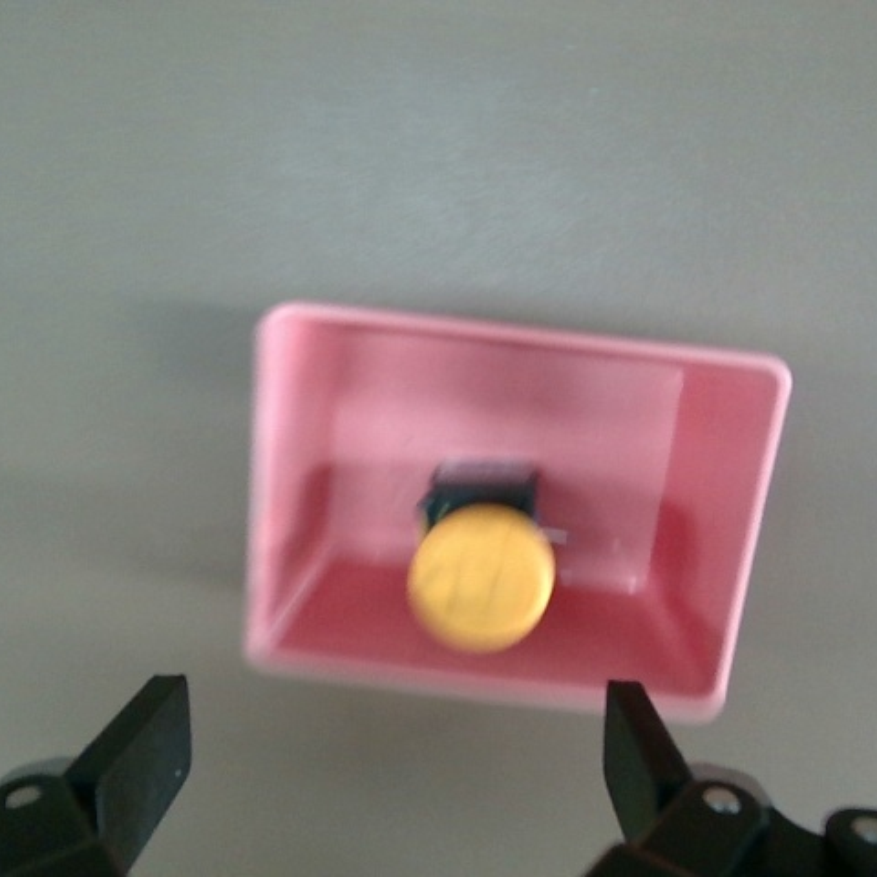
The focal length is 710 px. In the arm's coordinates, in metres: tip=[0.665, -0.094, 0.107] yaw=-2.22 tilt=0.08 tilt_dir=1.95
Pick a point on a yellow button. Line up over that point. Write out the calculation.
Yellow button: pixel (485, 565)
Going straight down, the gripper lands at: (417, 622)
Gap right in the picture ~ 0.020 m
Gap up in the picture ~ 0.017 m
Picture right, in the arm's axes = (cos(yaw), sin(yaw)) = (cos(-2.22), sin(-2.22)) = (-0.605, -0.797)
Picture up, in the arm's axes = (-sin(yaw), cos(yaw)) = (0.797, -0.605)
Move = gap right * picture right + gap up * picture up = 0.020 * (-0.605, -0.797) + 0.017 * (0.797, -0.605) = (0.001, -0.026) m
Target = tip + move = (0.665, -0.094) + (0.001, -0.026) = (0.666, -0.120) m
Distance to move = sqrt(0.001**2 + (-0.026)**2) = 0.026 m
Lined up before the move (within 0.02 m)? 0.026 >= 0.02, so no
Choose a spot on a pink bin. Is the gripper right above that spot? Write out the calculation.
Pink bin: pixel (651, 439)
Going straight down, the gripper lands at: (417, 622)
Gap right in the picture ~ 0.083 m
Gap up in the picture ~ 0.040 m
Picture right, in the arm's axes = (cos(yaw), sin(yaw)) = (cos(-2.22), sin(-2.22)) = (-0.605, -0.797)
Picture up, in the arm's axes = (-sin(yaw), cos(yaw)) = (0.797, -0.605)
Move = gap right * picture right + gap up * picture up = 0.083 * (-0.605, -0.797) + 0.040 * (0.797, -0.605) = (-0.018, -0.090) m
Target = tip + move = (0.665, -0.094) + (-0.018, -0.090) = (0.647, -0.184) m
Distance to move = sqrt((-0.018)**2 + (-0.090)**2) = 0.092 m
Lined up (within 0.02 m)? 0.092 >= 0.02, so no
